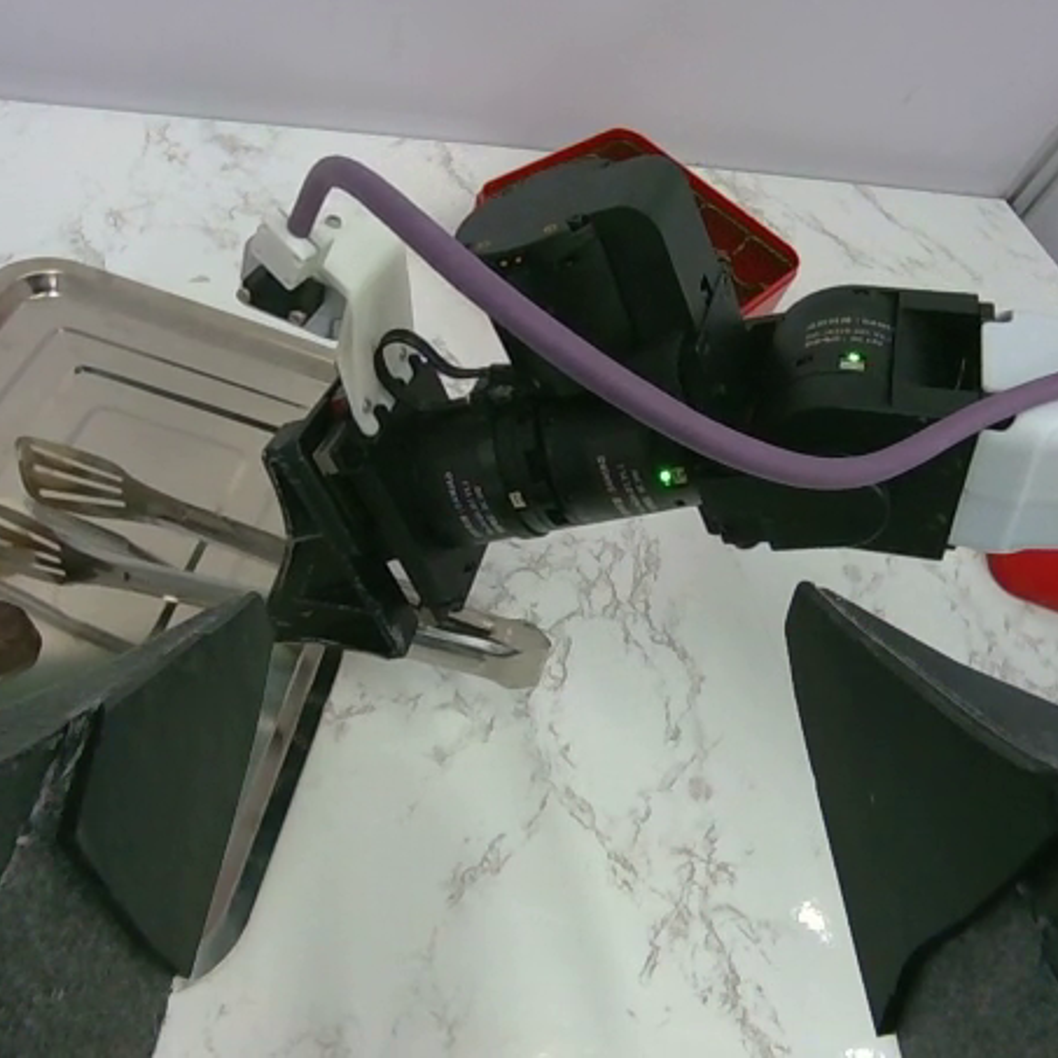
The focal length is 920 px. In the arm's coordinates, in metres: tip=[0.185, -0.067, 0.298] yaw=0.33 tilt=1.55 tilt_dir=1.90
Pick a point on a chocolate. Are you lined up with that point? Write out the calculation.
Chocolate: pixel (3, 643)
Spot straight below the gripper: (334, 975)
Error right in the picture ≈ -0.160 m
Error up in the picture ≈ 0.117 m
Picture right, in the arm's axes = (cos(yaw), sin(yaw)) = (cos(0.33), sin(0.33)) = (0.946, 0.324)
Picture up, in the arm's axes = (-sin(yaw), cos(yaw)) = (-0.324, 0.946)
Move = error right × picture right + error up × picture up = -0.160 × (0.946, 0.324) + 0.117 × (-0.324, 0.946) = (-0.189, 0.059) m
Goal = tip + move = (0.185, -0.067) + (-0.189, 0.059) = (-0.004, -0.008) m
Distance to move = √((-0.189)² + 0.059²) = 0.198 m
Lined up (within 0.02 m)? 0.198 ≥ 0.02, so no
